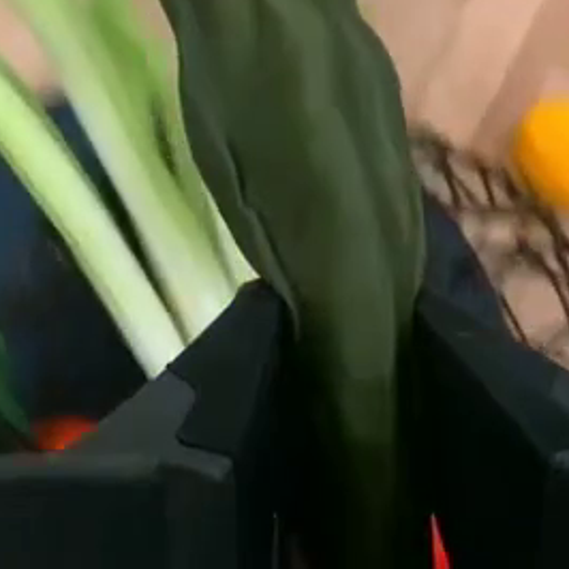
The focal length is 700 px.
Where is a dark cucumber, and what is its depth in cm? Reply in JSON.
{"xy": [302, 165], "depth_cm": 9.4}
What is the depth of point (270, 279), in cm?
9.5
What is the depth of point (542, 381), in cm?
7.0
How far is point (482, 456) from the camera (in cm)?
7.0
